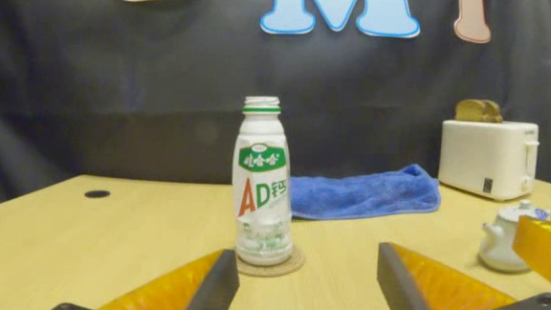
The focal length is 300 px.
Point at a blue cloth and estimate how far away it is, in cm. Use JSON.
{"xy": [400, 190], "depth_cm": 55.9}
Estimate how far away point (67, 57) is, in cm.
62.9
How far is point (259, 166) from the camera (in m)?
0.32
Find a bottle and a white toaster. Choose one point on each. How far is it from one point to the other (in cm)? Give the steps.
Bottle: at (260, 152), depth ≈ 32.2 cm
White toaster: at (490, 150), depth ≈ 54.0 cm
Difference across the image ≈ 43.7 cm
Depth difference = 54.0 − 32.2 = 21.8 cm
Straight-line distance = √(difference across the image² + depth difference²) = √(43.7² + 21.8²) = 48.8 cm
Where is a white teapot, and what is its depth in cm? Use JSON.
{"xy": [498, 255], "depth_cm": 26.5}
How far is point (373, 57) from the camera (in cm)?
69.3
